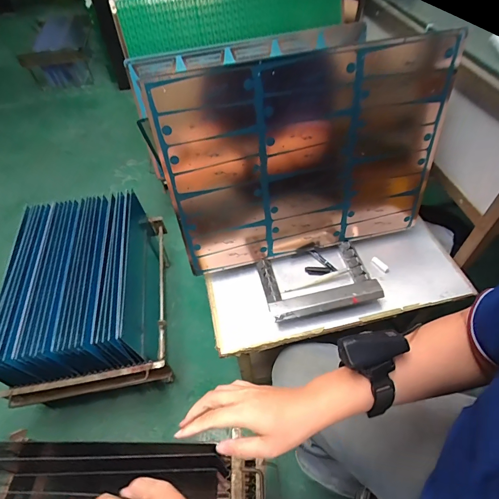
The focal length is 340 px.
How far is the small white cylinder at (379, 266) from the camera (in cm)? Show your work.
Edge pixels: (371, 258), (388, 271)
True span ≈ 4.0 cm
Span in pixels = √((388 − 371)² + (271 − 258)²) = 21 px
Depth = focal length × true span / span in pixels = 340 × 4.0 / 21 = 64.8 cm
